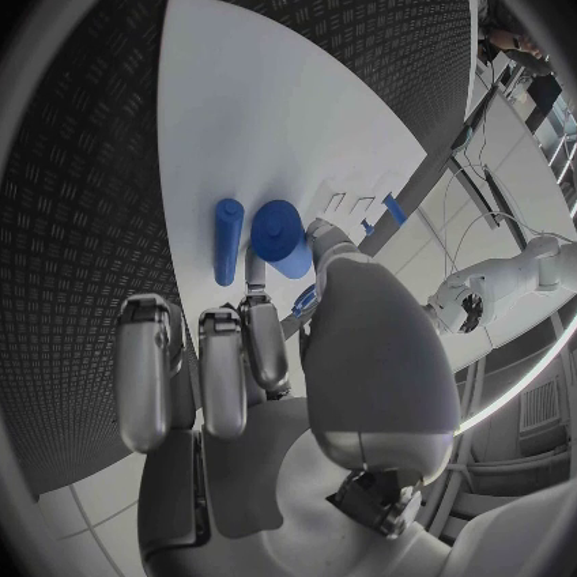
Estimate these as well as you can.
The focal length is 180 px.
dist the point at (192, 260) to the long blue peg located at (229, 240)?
around 3.1 centimeters
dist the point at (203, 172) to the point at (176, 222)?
around 2.3 centimeters
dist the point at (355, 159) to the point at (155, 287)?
around 16.8 centimeters
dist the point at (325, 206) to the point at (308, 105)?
around 6.9 centimeters
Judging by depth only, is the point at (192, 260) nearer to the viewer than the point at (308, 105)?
nope
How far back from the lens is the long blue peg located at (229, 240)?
around 8.7 centimeters
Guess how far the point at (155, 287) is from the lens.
around 9.8 centimeters
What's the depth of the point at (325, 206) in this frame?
around 13.6 centimeters
